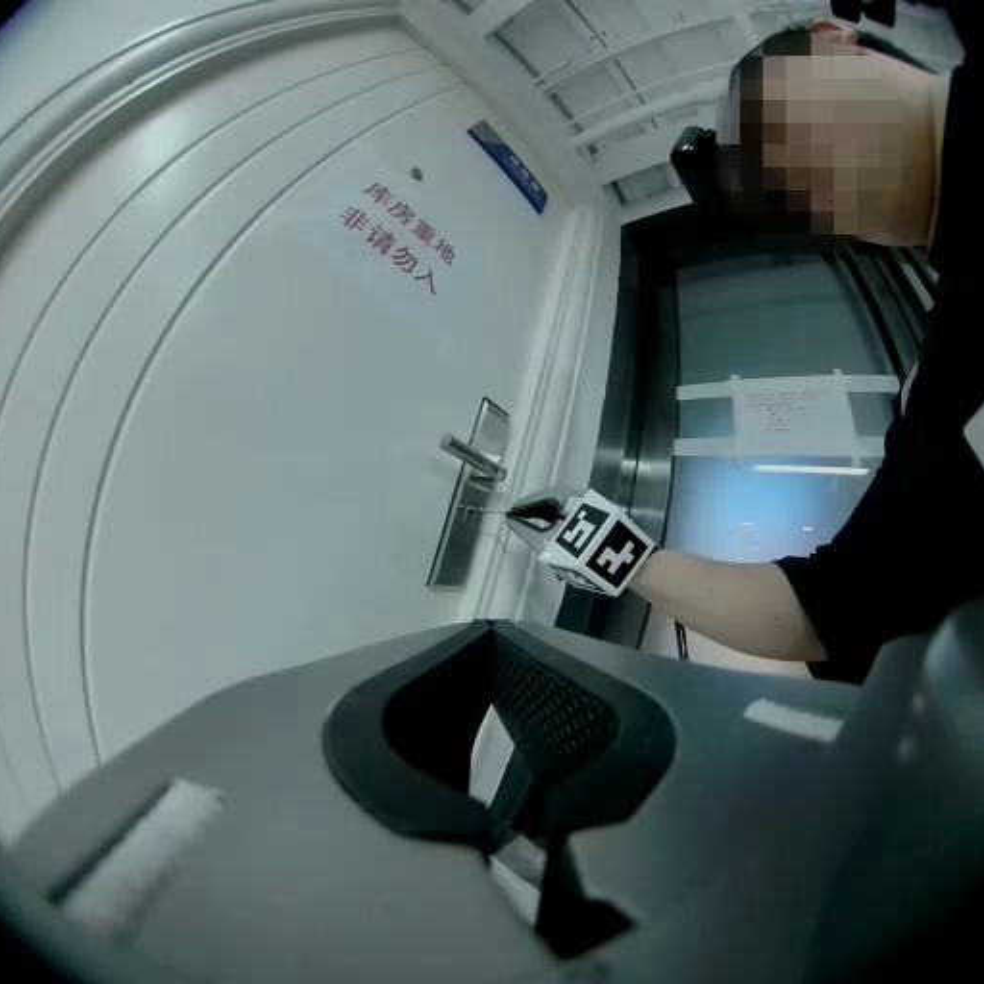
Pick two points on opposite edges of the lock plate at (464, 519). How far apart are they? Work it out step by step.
True size ≈ 31.7 cm
Opposite edges: (458, 586), (480, 401)
Size in the image = √((480 - 458)² + (586 - 401)²) = 186 px
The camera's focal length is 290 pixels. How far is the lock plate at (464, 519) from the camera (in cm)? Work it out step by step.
Distance from the camera = focal length × true size / size in the image = 290 × 31.7 / 186 = 49.4 cm
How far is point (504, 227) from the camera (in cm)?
51.4
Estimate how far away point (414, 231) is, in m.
0.371
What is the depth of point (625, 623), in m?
0.636
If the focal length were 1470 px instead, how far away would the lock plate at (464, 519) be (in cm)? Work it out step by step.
Distance from the camera = focal length × true size / size in the image = 1470 × 31.7 / 186 = 250.5 cm
